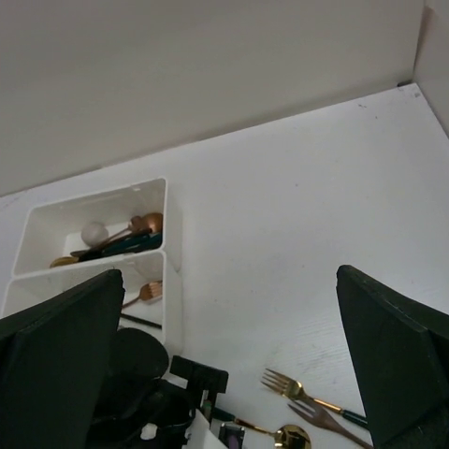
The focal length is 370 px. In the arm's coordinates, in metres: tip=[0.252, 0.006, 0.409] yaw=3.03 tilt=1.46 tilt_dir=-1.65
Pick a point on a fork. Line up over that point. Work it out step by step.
Fork: at (281, 383)
Spot straight below the gripper: (318, 406)
Error right in the picture: about -0.046 m
Error up in the picture: about 0.029 m
Picture right, in the arm's axes = (cos(yaw), sin(yaw)) = (cos(3.03), sin(3.03)) = (-0.994, 0.111)
Picture up, in the arm's axes = (-sin(yaw), cos(yaw)) = (-0.111, -0.994)
Move = error right * picture right + error up * picture up = -0.046 * (-0.994, 0.111) + 0.029 * (-0.111, -0.994) = (0.043, -0.034) m
Goal = tip + move = (0.252, 0.006) + (0.043, -0.034) = (0.295, -0.028) m
Length of the move = sqrt(0.043^2 + (-0.034)^2) = 0.055 m
Lined up before moving (within 0.02 m)? 0.055 >= 0.02, so no
